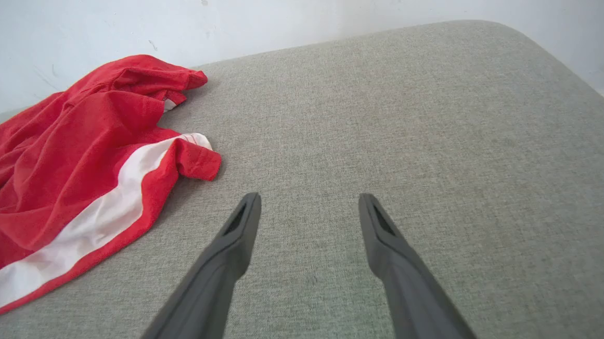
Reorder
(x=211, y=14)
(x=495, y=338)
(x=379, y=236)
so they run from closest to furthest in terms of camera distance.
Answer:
(x=379, y=236)
(x=495, y=338)
(x=211, y=14)

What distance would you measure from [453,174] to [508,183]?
0.036 m

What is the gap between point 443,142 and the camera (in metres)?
0.205

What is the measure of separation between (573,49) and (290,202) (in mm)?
681

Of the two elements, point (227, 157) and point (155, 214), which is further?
point (227, 157)

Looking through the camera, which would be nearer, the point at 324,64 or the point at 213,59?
the point at 324,64

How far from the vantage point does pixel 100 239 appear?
0.183 m

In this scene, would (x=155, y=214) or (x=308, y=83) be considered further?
(x=308, y=83)

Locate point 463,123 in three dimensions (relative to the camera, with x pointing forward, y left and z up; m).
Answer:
(0.215, -0.138, 0.039)

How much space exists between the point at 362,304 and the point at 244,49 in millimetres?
491

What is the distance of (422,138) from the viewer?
21.0 cm

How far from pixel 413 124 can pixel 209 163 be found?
0.573ft

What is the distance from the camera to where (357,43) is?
13.86 inches

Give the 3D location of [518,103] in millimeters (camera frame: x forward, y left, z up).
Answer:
(224, -196, 60)

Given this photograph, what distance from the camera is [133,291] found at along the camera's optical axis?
0.543 ft

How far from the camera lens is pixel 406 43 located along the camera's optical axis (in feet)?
1.088

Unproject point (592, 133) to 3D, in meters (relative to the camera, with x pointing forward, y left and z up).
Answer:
(0.190, -0.235, 0.030)

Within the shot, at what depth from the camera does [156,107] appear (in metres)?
0.254

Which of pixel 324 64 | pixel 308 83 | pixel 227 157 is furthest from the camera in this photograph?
pixel 324 64

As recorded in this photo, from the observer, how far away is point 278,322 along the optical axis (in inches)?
5.58

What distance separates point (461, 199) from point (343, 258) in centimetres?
9.2

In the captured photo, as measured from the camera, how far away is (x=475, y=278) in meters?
0.138

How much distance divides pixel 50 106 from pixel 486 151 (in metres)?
0.408
